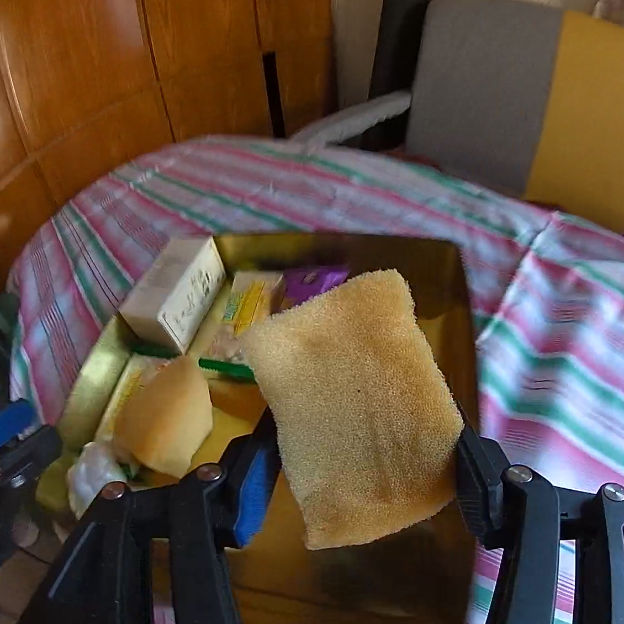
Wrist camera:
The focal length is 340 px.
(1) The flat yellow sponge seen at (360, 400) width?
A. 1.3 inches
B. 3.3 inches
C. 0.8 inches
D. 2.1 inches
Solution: D
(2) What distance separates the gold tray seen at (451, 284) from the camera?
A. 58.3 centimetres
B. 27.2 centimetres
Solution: B
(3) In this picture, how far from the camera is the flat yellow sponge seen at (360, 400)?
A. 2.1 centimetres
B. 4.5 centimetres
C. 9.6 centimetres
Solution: C
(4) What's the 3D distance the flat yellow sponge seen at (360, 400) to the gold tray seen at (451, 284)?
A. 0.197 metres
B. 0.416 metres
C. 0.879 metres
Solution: A
